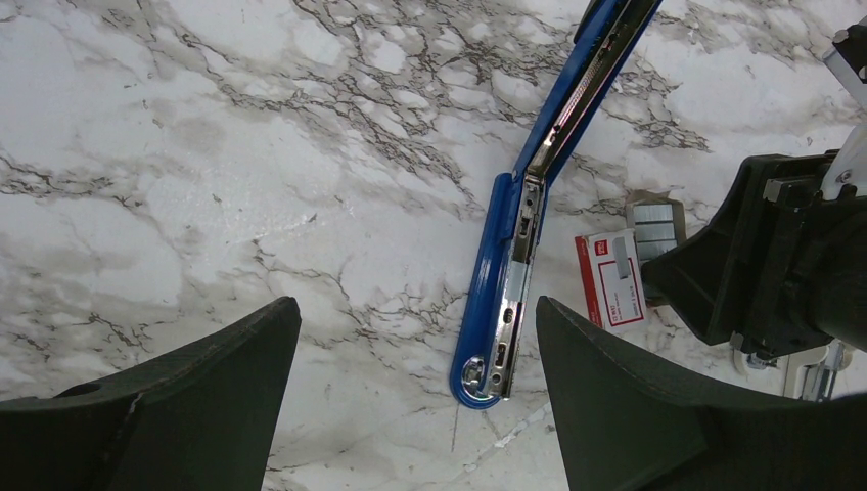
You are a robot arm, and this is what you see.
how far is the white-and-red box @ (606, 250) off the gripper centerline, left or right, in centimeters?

right: 12.2

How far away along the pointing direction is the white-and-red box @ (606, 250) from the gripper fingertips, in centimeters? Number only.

10.9

